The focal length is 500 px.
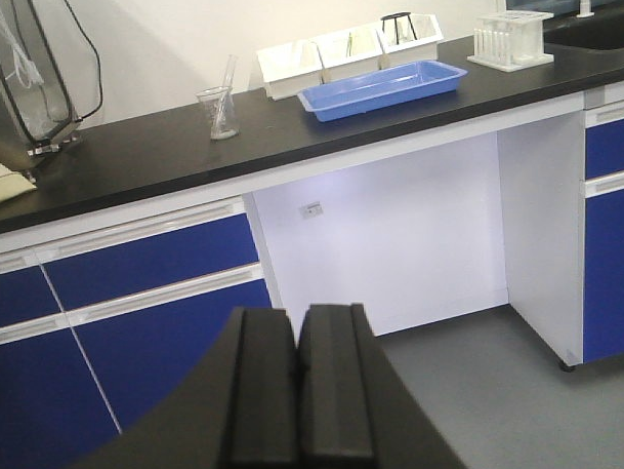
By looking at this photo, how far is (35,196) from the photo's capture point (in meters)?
0.966

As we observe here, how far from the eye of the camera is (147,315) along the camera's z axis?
3.288 ft

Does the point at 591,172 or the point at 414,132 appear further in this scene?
the point at 591,172

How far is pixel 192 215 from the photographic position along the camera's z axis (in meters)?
0.940

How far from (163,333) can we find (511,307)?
1062 mm

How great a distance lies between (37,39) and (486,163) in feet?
4.021

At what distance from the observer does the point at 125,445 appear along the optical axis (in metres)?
0.069

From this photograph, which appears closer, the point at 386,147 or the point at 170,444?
the point at 170,444

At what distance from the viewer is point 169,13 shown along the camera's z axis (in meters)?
1.438

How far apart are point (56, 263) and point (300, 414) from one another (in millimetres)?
976

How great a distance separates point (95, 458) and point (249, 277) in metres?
0.945

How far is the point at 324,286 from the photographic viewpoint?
1450 mm

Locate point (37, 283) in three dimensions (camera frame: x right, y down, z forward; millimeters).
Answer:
(-515, 92, 946)

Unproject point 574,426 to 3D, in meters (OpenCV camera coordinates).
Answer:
(0.591, 0.431, 1.176)

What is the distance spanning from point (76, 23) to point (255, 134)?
783mm

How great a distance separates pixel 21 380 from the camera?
1019 mm

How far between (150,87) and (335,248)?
2.468ft

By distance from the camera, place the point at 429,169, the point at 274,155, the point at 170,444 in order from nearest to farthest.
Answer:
the point at 170,444, the point at 274,155, the point at 429,169

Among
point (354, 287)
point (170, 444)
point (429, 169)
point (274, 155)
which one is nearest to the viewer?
point (170, 444)

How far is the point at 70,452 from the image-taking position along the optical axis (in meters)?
1.107

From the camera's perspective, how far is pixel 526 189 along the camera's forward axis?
49.37 inches

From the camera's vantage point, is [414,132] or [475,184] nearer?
[414,132]

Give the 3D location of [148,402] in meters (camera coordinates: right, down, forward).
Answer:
(-0.345, 0.355, 1.079)
